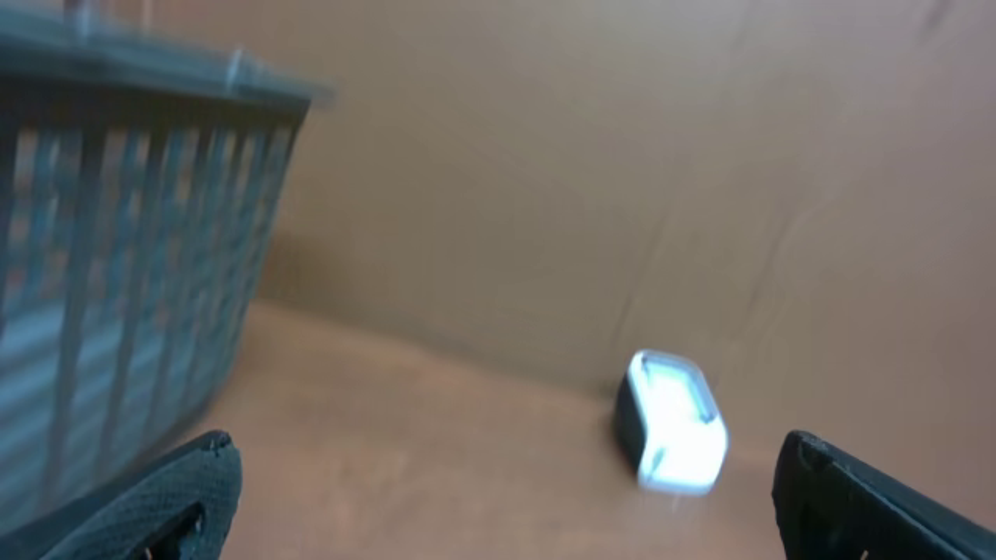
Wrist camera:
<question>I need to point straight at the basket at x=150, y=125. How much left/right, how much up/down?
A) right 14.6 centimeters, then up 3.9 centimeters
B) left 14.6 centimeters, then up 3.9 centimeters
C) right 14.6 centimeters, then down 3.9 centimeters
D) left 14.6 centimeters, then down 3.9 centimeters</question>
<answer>B) left 14.6 centimeters, then up 3.9 centimeters</answer>
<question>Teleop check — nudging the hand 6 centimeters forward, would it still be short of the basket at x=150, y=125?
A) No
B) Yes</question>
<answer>B) Yes</answer>
